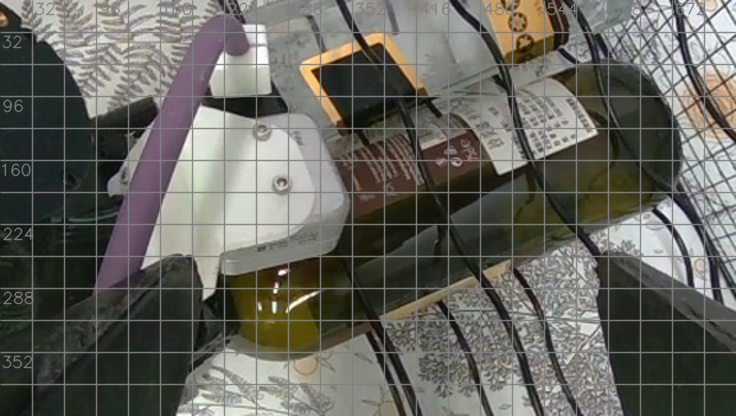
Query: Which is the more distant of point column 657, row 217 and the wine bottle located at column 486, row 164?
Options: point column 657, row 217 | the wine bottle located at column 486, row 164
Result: point column 657, row 217
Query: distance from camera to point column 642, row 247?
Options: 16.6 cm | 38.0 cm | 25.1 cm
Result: 38.0 cm
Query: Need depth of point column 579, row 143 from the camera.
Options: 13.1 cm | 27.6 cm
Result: 27.6 cm
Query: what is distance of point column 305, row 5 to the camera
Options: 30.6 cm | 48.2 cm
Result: 30.6 cm
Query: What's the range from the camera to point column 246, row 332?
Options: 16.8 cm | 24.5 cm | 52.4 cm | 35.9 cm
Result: 24.5 cm
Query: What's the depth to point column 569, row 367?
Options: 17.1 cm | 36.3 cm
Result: 36.3 cm
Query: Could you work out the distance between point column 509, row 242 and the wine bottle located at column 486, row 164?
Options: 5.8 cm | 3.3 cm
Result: 3.3 cm
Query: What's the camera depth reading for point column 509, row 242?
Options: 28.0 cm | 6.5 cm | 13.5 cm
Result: 28.0 cm
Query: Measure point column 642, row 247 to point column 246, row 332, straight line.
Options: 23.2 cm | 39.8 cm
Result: 23.2 cm
